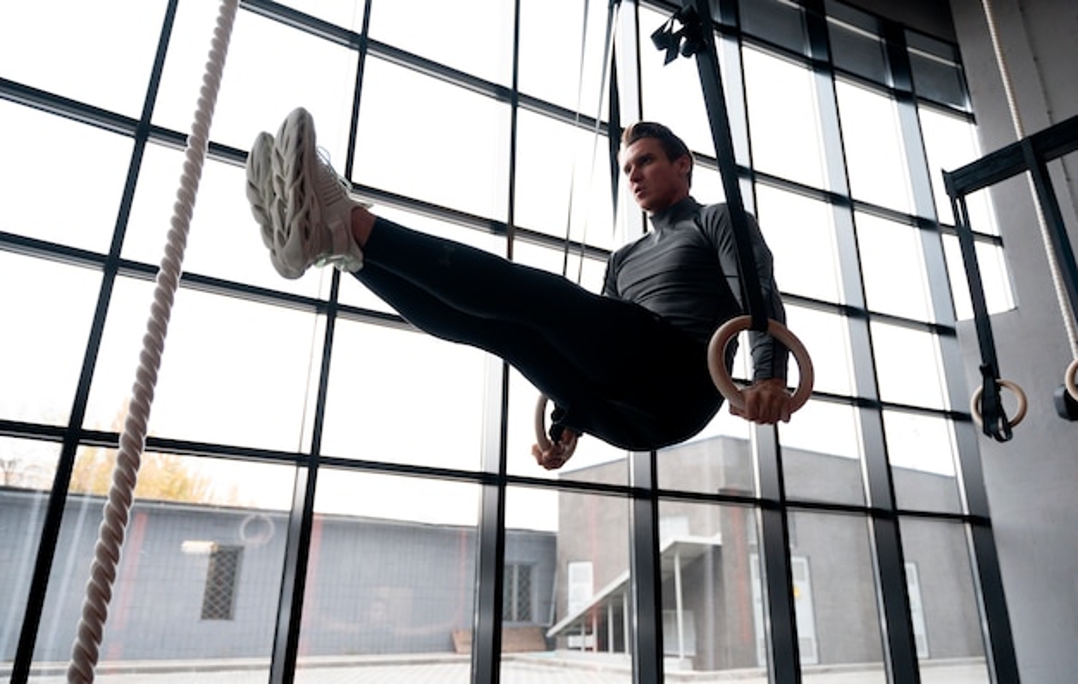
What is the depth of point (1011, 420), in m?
2.802
